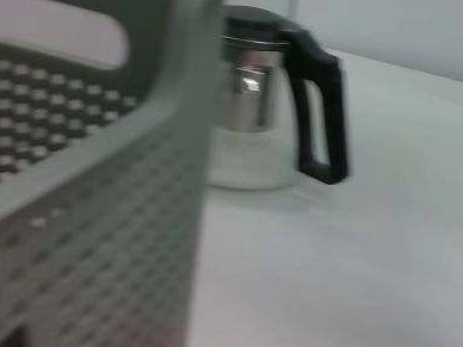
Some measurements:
What is the longest measurement of the black handle, in millimetres? No need to be exact. Just the number.
Answer: 110
Estimate depth: the black handle. Answer in millimetres. No need to be exact. Just the number.
Answer: 500
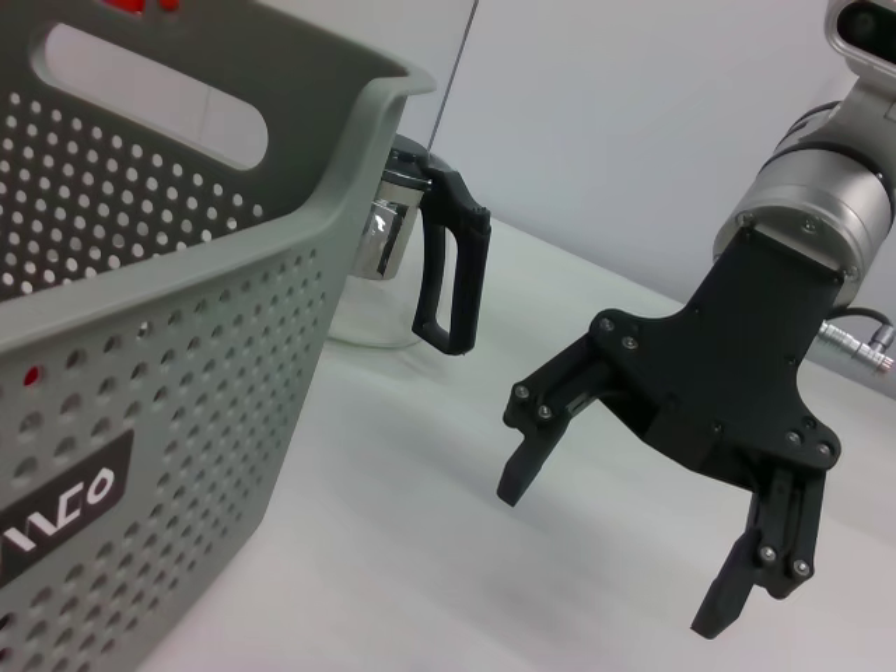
Estimate depth: the black handle. Answer in millimetres. No need to be exact. Just the number.
Answer: 497
